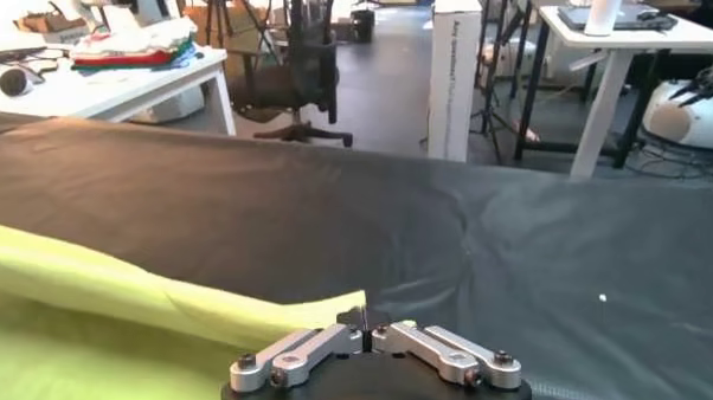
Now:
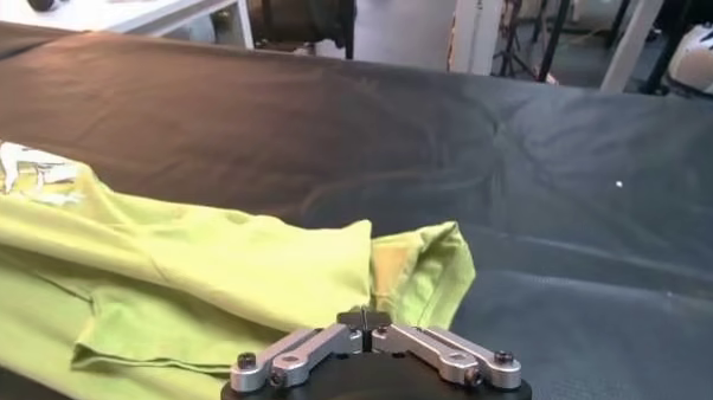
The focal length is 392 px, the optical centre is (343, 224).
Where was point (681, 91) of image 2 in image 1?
[657, 143]
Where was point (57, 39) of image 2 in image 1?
[19, 127]
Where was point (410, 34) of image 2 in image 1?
[393, 94]
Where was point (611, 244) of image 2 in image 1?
[598, 382]
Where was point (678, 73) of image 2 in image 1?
[652, 126]
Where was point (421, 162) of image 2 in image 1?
[382, 273]
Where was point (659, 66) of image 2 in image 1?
[633, 121]
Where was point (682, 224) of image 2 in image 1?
[678, 351]
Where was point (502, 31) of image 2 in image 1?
[480, 90]
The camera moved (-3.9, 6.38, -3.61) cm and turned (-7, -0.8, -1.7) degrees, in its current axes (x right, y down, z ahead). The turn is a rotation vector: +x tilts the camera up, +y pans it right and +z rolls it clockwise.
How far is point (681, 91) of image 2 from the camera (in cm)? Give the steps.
In image 1: (657, 143)
Lens distortion: small
With the camera's turn undone = (657, 143) rotated by (7, 0.8, 1.7) degrees = (680, 100)
Parallax in y = 100 - 91 = 9 px, too small to triangulate
Depth by eye ≈ 213.5 cm
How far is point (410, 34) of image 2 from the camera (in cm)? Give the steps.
In image 1: (393, 94)
Lens distortion: small
With the camera's turn undone = (393, 94) rotated by (7, 0.8, 1.7) degrees = (406, 40)
Parallax in y = 40 - 34 = 6 px, too small to triangulate
Depth by eye ≈ 313.3 cm
